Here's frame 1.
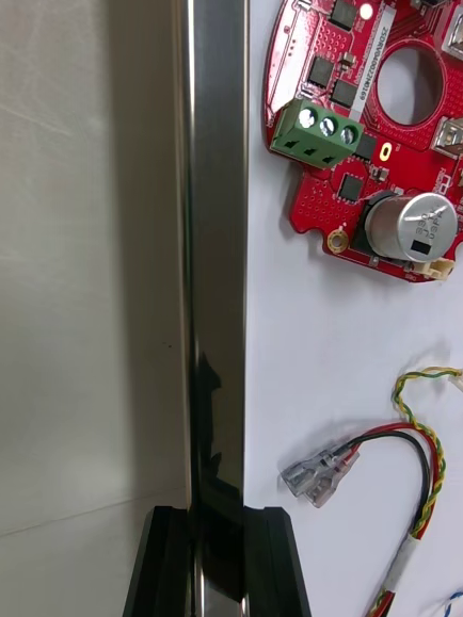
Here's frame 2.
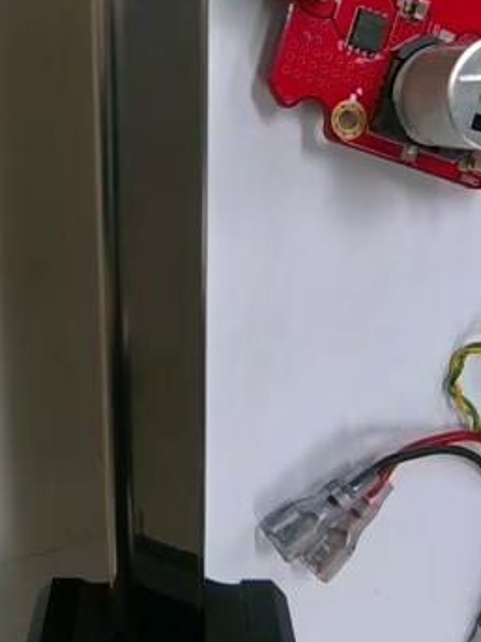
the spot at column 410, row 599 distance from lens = 18.1 centimeters
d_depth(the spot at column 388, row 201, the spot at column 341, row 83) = 2.4 centimeters
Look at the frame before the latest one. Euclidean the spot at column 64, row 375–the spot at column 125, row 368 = 1.5 centimeters
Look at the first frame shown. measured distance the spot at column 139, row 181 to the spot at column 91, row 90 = 2.1 centimeters
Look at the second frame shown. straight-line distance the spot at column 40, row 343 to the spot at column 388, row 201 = 7.0 centimeters
